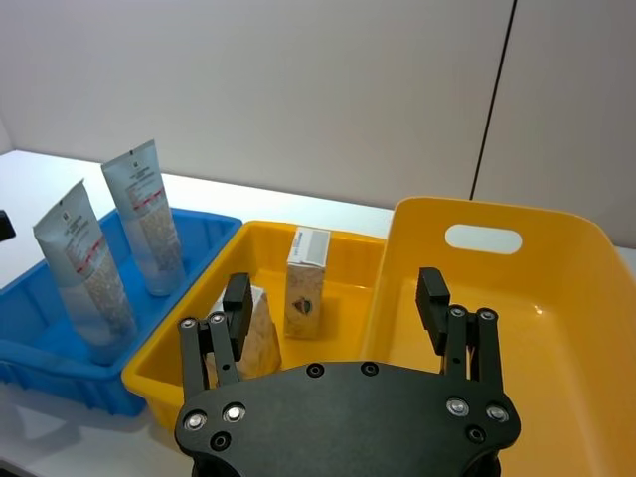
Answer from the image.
Operator: how far away is pixel (428, 403) from the camera in this shot
Robot: 4.3in
Operator: Pixel (368, 114) vs pixel (297, 202), which is nearer the lens?
Robot: Pixel (368, 114)
Operator: Which one is closer to the lens, pixel (117, 345) or pixel (495, 332), in this image?
Robot: Pixel (495, 332)
Operator: What is the depth value of pixel (92, 234)?
Robot: 12.8in
Operator: What's the depth of pixel (178, 394) in this frame?
Robot: 10.9in
